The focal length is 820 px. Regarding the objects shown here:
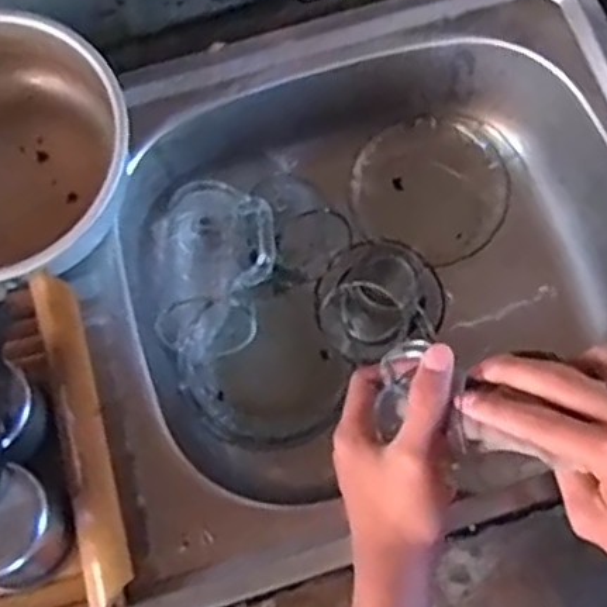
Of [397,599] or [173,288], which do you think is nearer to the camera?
[397,599]

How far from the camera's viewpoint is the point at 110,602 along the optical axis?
0.496 meters

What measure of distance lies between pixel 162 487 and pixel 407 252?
0.296 meters

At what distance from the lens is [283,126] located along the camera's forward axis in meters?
0.732

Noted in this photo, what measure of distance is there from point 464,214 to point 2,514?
460 millimetres

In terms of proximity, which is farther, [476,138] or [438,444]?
[476,138]

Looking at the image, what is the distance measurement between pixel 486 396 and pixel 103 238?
0.320 meters

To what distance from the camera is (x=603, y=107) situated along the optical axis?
2.053 ft

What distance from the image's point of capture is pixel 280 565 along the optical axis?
0.537 meters

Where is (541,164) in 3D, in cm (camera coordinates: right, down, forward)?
(20.4, -11.9, 70.2)

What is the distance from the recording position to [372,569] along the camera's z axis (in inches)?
17.64

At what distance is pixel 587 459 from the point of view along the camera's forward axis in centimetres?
41.5

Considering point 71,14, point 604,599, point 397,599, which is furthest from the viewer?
point 71,14

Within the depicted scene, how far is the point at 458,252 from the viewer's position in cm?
71.9

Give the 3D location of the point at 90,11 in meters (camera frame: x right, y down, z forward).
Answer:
(-0.162, -0.222, 0.630)

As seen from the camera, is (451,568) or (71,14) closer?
(451,568)

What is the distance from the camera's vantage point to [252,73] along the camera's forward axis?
650mm

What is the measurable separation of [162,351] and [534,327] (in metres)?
0.303

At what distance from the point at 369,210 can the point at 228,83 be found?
0.171m

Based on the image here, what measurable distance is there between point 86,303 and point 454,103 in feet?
1.159

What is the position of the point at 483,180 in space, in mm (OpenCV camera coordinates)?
(161, -110, 735)

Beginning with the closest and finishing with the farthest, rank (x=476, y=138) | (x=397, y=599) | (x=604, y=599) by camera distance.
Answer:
(x=397, y=599) → (x=604, y=599) → (x=476, y=138)

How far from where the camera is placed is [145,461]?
56.5cm
